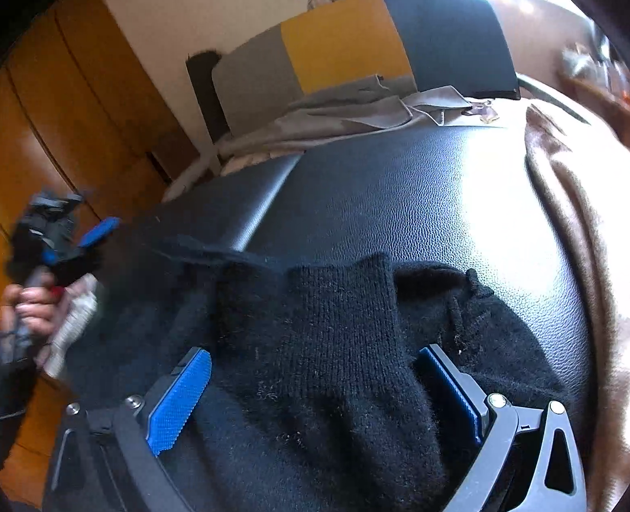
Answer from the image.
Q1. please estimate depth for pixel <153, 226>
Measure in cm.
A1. Its depth is about 46.9 centimeters.

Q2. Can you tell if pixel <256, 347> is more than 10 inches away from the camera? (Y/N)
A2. N

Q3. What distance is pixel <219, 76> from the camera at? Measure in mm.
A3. Maybe 793 millimeters.

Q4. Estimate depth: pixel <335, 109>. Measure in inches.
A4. Its depth is about 25.2 inches.

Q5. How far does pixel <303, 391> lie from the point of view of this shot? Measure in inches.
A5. Roughly 4.0 inches.

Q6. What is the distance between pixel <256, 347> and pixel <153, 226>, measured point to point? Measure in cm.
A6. About 48.7 centimeters.

